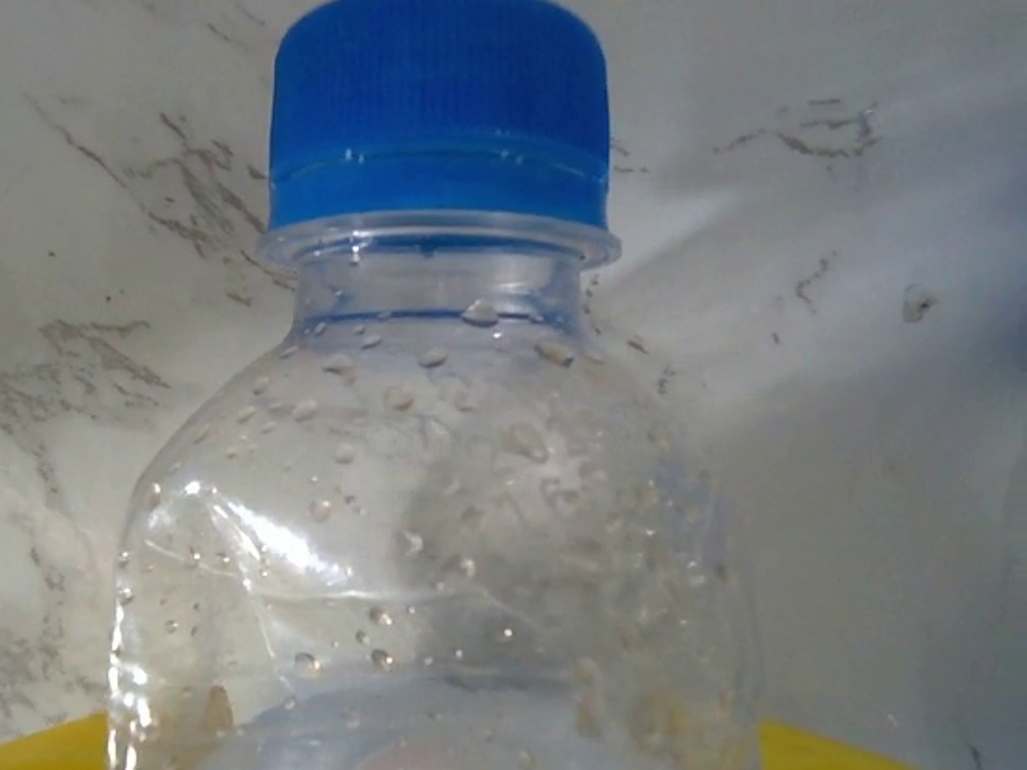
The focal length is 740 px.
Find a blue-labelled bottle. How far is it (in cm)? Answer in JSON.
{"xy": [436, 641], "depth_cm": 5.7}
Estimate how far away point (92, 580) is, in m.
0.101
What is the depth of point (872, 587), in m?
0.106
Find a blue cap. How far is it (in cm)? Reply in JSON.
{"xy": [422, 99], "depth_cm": 5.9}
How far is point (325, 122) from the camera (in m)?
0.061
